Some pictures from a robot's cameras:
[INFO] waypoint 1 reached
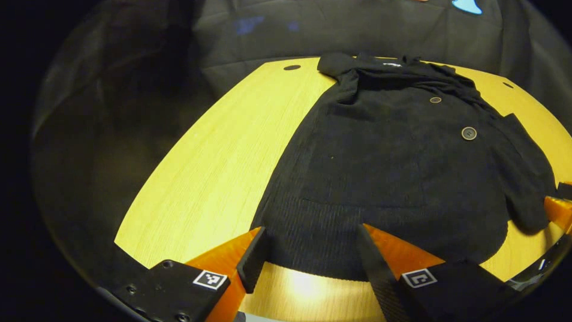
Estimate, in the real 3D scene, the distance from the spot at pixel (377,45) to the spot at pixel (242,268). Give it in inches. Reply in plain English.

Estimated: 34.6 in.

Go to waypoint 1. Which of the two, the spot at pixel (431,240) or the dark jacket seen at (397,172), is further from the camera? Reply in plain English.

That's the dark jacket seen at (397,172).

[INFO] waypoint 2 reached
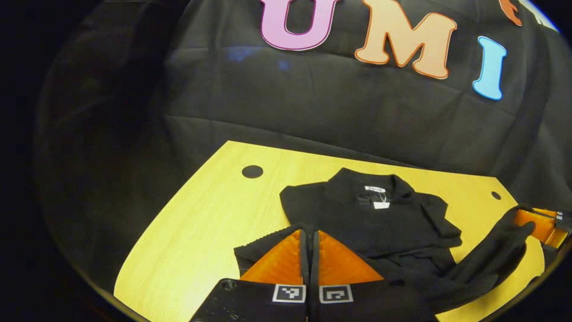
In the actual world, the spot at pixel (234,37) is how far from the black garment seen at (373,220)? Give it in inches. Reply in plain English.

I'd say 32.1 in.

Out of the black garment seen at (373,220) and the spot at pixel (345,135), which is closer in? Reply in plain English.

The black garment seen at (373,220) sits closer.

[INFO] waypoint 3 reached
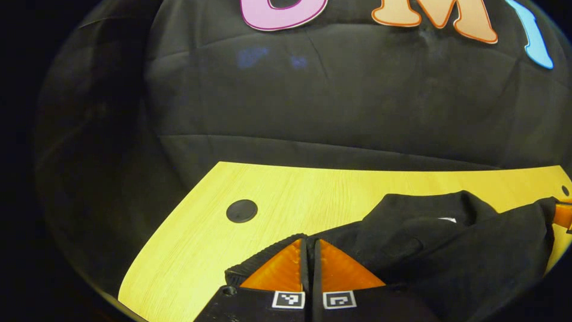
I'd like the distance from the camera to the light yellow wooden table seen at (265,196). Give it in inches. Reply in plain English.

It's 12.3 in away.

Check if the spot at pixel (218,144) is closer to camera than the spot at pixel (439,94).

No

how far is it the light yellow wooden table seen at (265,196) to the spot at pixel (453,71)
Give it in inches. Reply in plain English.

About 19.6 in, straight-line.

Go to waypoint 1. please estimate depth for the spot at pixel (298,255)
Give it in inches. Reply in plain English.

The camera is 5.1 in from the spot at pixel (298,255).

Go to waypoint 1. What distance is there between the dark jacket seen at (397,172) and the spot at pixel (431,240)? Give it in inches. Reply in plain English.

Estimated: 3.4 in.

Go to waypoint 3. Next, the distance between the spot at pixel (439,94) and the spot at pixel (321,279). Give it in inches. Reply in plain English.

About 18.0 in apart.

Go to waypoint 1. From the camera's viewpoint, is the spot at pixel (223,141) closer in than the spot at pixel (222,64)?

Yes

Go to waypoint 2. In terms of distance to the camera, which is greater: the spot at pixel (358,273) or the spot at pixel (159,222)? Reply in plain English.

Probably the spot at pixel (159,222).

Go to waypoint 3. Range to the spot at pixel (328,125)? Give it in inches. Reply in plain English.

Close to 17.8 in.

